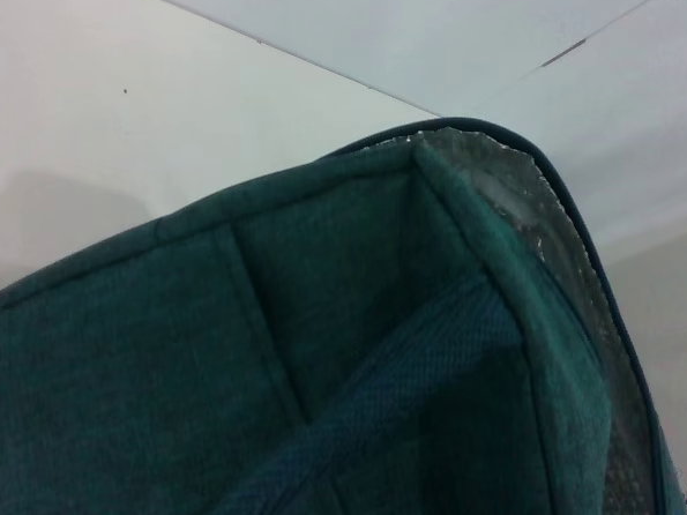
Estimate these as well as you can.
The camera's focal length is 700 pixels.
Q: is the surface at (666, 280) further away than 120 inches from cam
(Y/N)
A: N
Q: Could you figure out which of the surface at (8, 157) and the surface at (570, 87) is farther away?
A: the surface at (570, 87)
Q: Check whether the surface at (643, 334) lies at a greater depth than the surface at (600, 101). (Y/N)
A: Y
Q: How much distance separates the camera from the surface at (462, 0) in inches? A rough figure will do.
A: about 20 inches
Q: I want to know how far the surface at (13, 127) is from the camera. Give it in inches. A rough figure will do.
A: about 12 inches
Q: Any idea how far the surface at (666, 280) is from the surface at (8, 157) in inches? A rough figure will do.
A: about 54 inches
